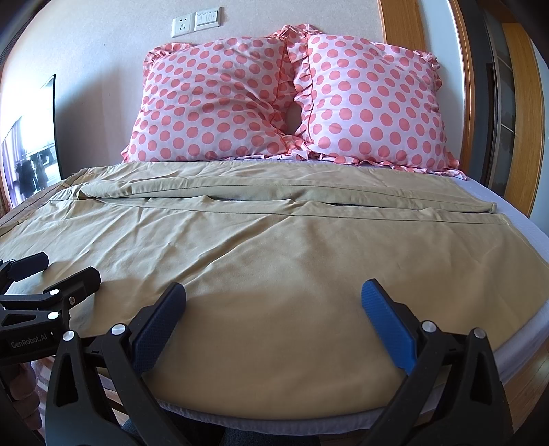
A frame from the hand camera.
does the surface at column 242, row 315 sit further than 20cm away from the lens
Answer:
no
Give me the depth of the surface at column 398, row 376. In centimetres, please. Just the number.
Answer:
6.6
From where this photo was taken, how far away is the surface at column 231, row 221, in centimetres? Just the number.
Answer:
19.5
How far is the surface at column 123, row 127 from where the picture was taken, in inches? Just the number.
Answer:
23.4
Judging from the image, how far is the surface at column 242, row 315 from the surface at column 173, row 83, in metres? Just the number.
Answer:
0.597
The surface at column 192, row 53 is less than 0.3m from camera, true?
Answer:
no
